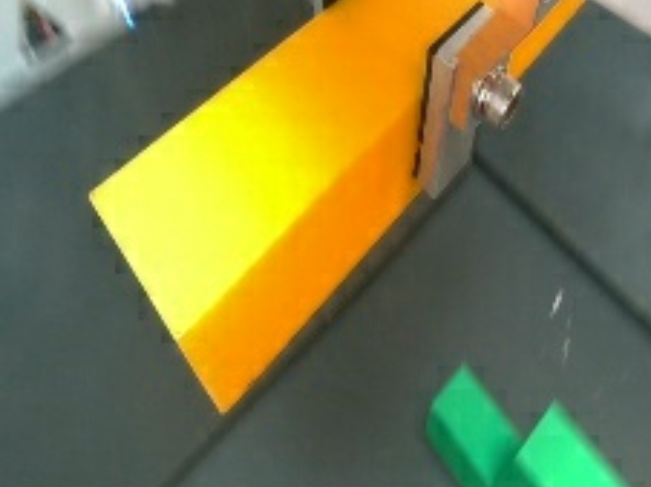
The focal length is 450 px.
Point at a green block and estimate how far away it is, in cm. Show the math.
Position in the image: (470, 433)
Endpoints: (447, 464), (508, 420)
Span in pixels = √((508 - 447)² + (464 - 420)²) = 75 px
Physical span ≈ 4.7 cm
Distance from the camera = focal length · physical span / span in pixels = 450 · 4.7 / 75 = 28.2 cm
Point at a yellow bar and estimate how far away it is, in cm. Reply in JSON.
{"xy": [246, 217], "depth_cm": 10.4}
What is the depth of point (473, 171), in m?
0.430
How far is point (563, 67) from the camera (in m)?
0.390
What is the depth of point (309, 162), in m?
0.113
